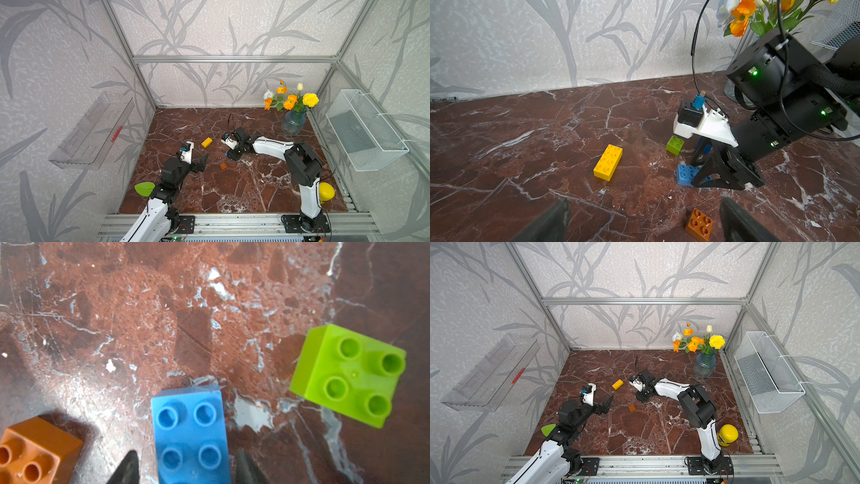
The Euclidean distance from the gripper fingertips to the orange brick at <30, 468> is 7.4 cm.
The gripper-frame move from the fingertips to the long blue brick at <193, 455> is 0.3 cm right, 0.3 cm up and 0.0 cm forward.
